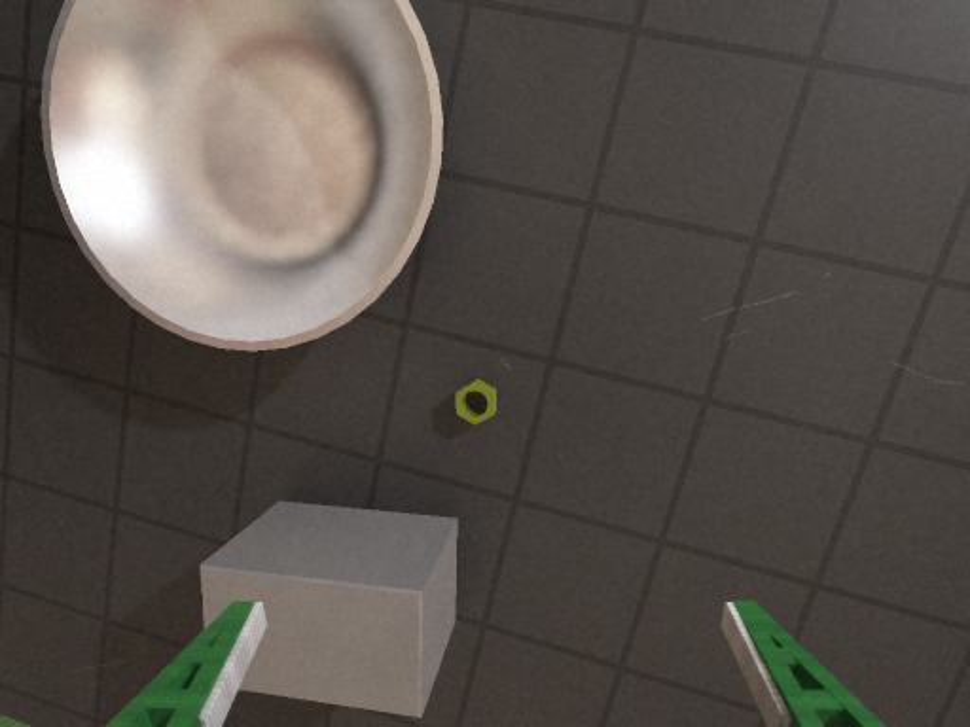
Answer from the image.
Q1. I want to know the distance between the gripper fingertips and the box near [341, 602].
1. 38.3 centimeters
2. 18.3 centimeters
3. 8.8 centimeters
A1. 3. 8.8 centimeters

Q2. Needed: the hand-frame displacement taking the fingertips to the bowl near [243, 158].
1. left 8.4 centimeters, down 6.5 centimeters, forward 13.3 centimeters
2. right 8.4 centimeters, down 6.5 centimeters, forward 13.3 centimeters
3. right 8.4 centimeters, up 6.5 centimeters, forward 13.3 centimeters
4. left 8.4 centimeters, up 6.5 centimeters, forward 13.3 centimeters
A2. 4. left 8.4 centimeters, up 6.5 centimeters, forward 13.3 centimeters

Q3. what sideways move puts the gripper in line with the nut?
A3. left 0.8 centimeters

